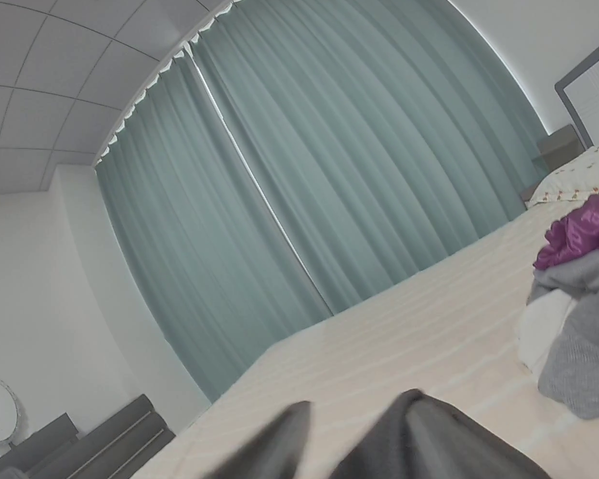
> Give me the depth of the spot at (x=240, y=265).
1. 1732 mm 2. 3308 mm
1. 1732 mm
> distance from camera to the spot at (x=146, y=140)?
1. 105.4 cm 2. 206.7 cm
2. 206.7 cm
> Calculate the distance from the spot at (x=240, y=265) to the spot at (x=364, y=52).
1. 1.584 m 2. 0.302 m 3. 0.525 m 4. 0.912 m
1. 1.584 m
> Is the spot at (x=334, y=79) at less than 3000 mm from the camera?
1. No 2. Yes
2. Yes
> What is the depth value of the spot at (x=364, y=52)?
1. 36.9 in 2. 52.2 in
2. 52.2 in
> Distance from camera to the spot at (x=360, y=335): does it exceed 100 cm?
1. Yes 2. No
2. No
